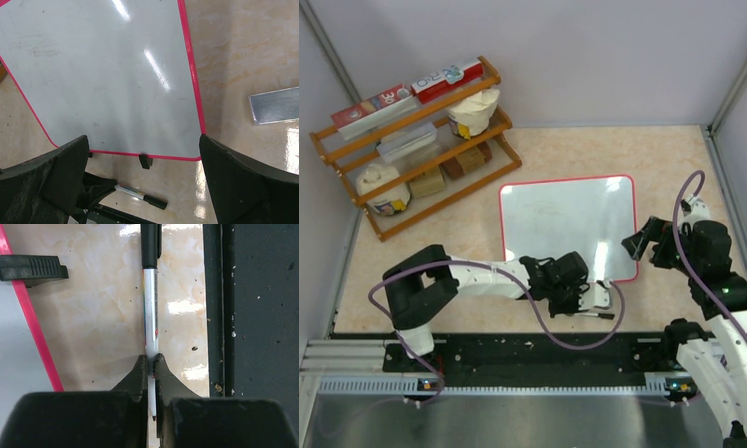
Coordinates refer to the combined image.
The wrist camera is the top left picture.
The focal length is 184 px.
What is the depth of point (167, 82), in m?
0.22
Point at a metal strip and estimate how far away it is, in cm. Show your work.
Location: (275, 105)
Endpoints: (274, 91), (278, 121)
Apparent span = sqrt((278 - 274)**2 + (121 - 91)**2) = 30 px
True span ~ 3.6 cm
Depth = focal length * true span / apparent span = 184 * 3.6 / 30 = 22.1 cm
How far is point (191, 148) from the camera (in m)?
0.26
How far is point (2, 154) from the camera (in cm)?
58.0
